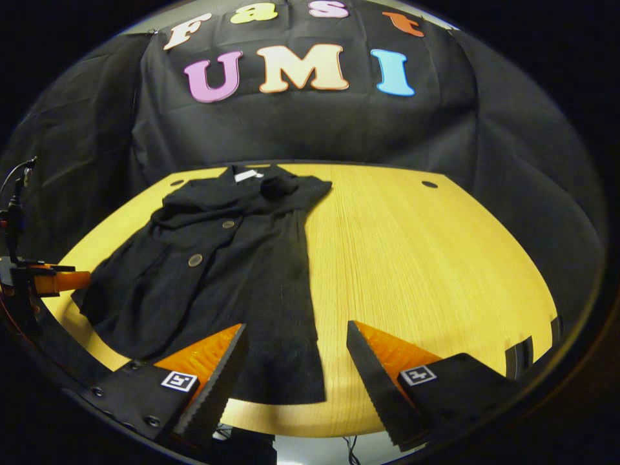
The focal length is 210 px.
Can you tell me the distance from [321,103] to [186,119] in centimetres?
62.8

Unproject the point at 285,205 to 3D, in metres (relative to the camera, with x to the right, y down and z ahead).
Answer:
(-0.047, -0.060, 0.408)

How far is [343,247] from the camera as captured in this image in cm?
30.6

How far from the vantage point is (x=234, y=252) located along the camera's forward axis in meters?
0.271

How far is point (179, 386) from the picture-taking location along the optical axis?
1.92 inches

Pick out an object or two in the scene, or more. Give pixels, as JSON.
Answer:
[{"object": "buttons", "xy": [195, 260]}, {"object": "hem", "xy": [281, 387]}]

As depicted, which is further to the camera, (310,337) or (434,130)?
(434,130)

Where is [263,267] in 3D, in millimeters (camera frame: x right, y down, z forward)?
(-59, 50, 261)

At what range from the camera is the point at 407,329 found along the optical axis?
182 millimetres

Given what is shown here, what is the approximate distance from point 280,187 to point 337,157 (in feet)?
1.880

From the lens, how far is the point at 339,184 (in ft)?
1.716

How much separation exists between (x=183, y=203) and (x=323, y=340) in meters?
0.388

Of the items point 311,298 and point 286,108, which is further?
point 286,108

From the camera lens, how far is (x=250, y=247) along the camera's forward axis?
11.35 inches

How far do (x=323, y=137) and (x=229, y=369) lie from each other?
0.929 m

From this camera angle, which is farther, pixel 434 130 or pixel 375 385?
pixel 434 130

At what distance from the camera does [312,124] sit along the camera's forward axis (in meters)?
0.795

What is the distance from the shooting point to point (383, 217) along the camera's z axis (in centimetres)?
38.0
